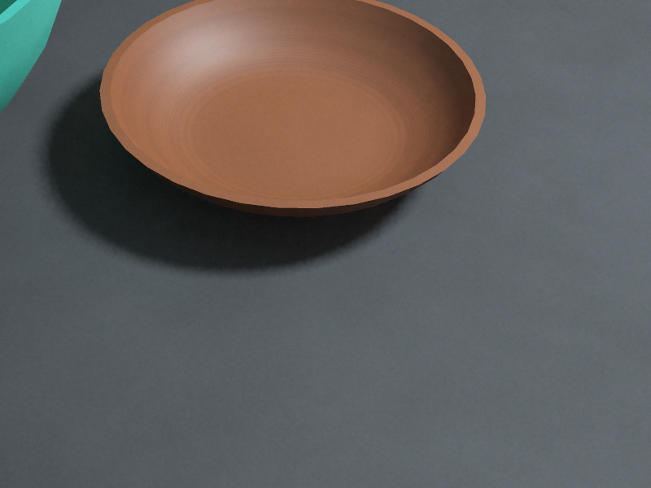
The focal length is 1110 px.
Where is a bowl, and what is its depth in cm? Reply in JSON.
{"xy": [293, 102], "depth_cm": 35.3}
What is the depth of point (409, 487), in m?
0.251
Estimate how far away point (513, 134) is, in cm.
35.3
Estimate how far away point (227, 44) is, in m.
0.364
